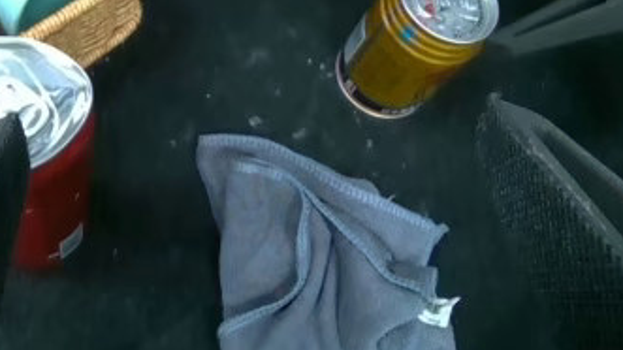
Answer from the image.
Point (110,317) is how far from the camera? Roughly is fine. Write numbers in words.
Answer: Three hundred fifteen millimetres
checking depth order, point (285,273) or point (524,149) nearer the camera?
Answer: Point (524,149)
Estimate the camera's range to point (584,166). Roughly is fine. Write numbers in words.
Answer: One hundred three millimetres
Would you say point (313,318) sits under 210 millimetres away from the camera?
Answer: No
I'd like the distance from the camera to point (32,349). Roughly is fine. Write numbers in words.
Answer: Two hundred ninety-six millimetres
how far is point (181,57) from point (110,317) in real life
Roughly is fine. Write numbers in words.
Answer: One hundred sixty-seven millimetres
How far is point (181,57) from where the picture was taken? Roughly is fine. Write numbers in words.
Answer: Three hundred eighty-one millimetres
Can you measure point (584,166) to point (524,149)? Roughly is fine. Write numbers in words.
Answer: Nine millimetres
